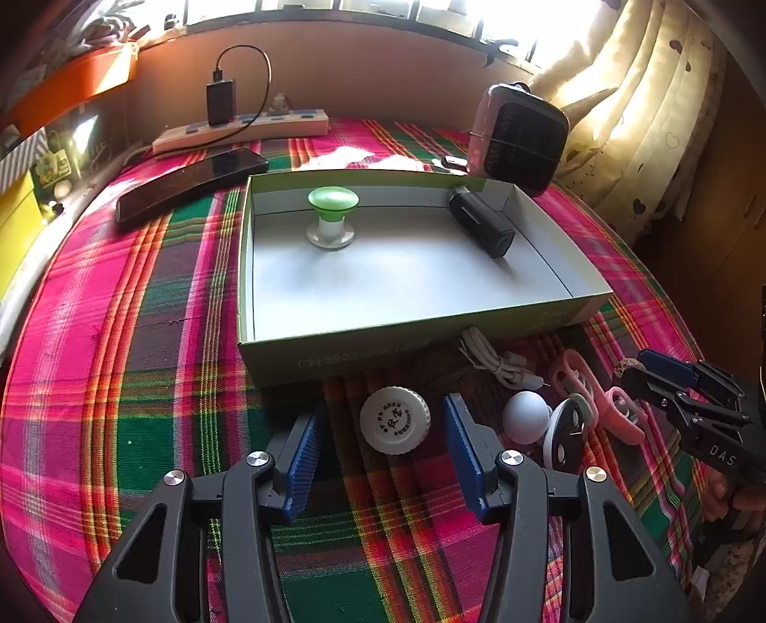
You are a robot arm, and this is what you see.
Query: If a sensor reports each object's distance from the lens in meters, which reading would be higher, the green knob or the white round cap at (395, 421)?
Result: the green knob
Query: With two side-by-side cameras at this spot, which would have the bigger pixel offset between views: the green knob or the white round cap at (395, 421)?
Result: the white round cap
